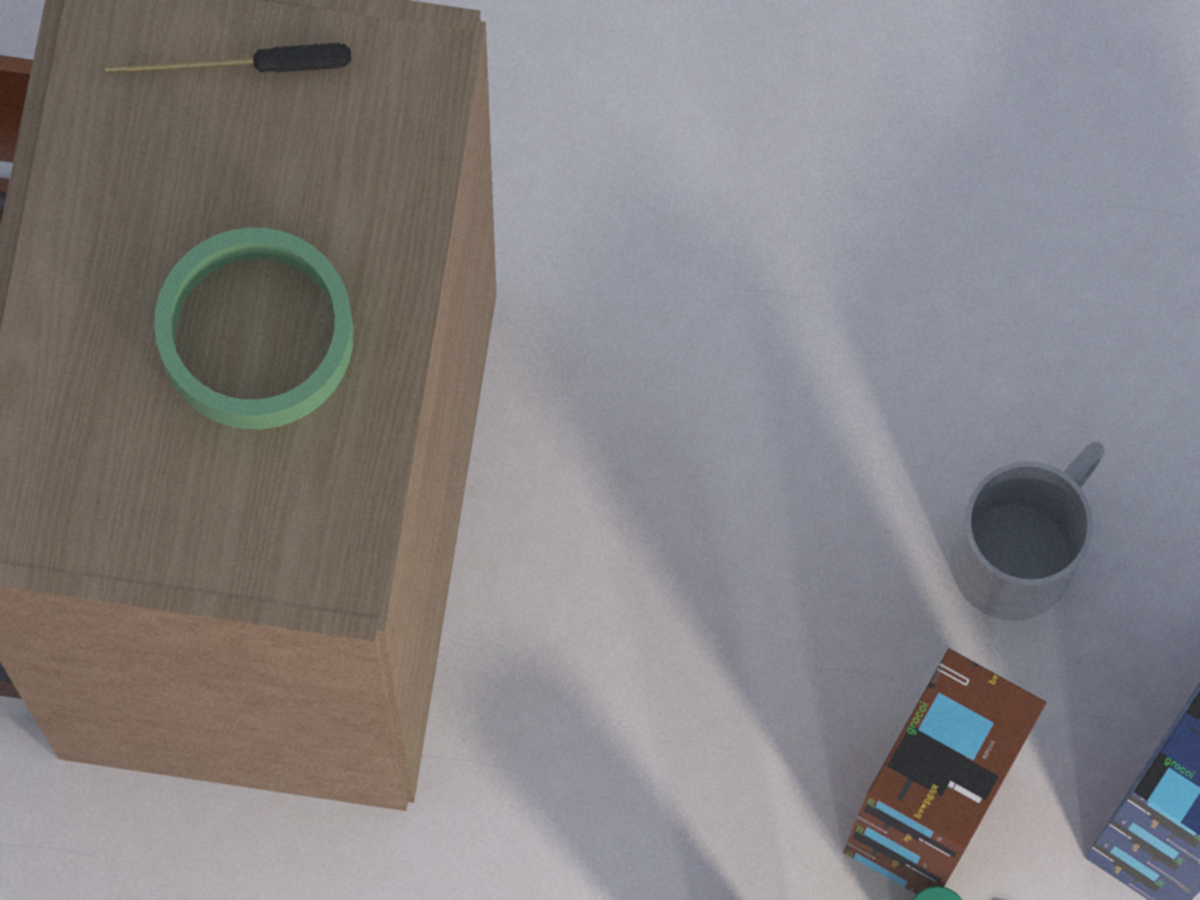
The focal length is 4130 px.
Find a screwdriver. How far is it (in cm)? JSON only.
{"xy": [266, 60], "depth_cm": 195.9}
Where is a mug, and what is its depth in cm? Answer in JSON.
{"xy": [1024, 536], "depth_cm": 235.7}
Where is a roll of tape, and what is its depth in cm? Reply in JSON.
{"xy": [230, 253], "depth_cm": 193.0}
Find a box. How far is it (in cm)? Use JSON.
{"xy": [942, 774], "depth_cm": 214.1}
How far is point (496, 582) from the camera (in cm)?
235.0
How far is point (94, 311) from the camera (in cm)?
193.6
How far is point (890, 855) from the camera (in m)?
2.247
